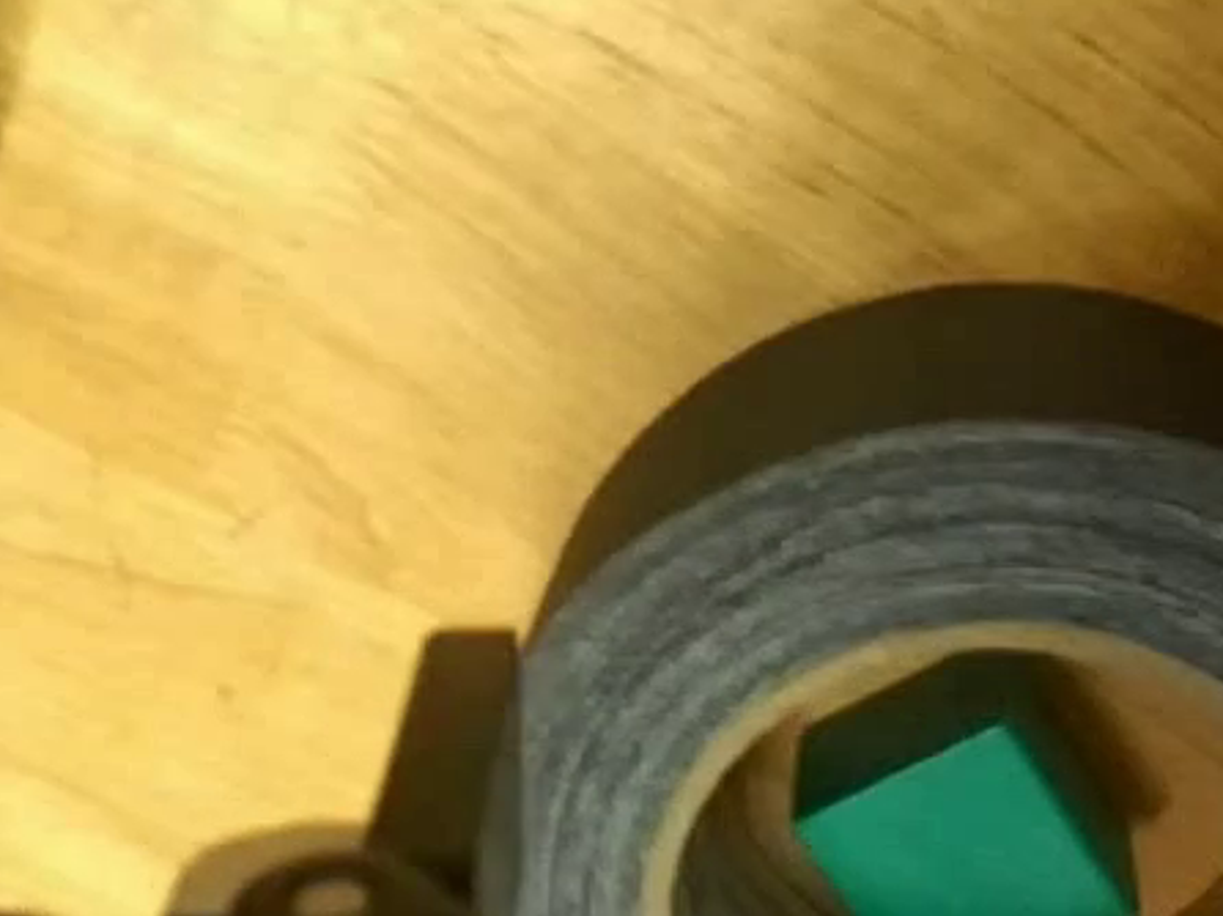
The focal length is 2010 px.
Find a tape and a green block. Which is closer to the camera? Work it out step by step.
Tape: pixel (1002, 459), depth ~ 20.8 cm
Green block: pixel (966, 843), depth ~ 25.4 cm
Depths: 20.8 < 25.4
Answer: tape
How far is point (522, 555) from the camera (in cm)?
27.4
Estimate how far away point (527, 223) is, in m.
0.256
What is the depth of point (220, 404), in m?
0.271
